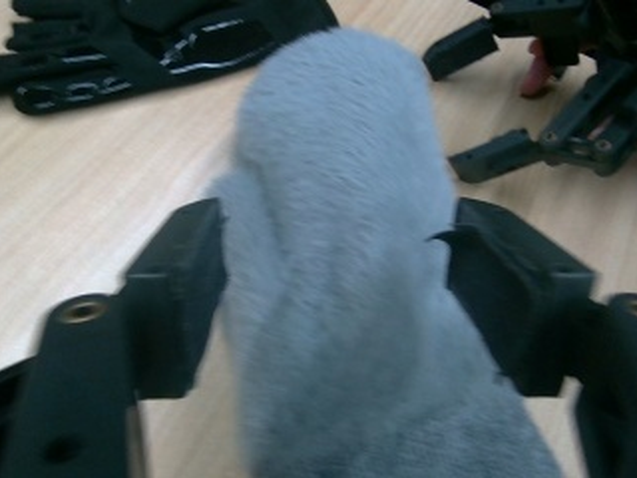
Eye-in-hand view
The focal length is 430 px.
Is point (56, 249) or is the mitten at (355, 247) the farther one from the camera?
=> In this photo, of point (56, 249) and the mitten at (355, 247), the more distant one is point (56, 249).
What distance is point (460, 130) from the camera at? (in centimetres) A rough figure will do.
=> Looking through the camera, point (460, 130) is about 27 cm away.
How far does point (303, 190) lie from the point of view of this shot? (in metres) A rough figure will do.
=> The camera sees point (303, 190) at a depth of 0.14 m.
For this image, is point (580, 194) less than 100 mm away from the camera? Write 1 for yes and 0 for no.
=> 0
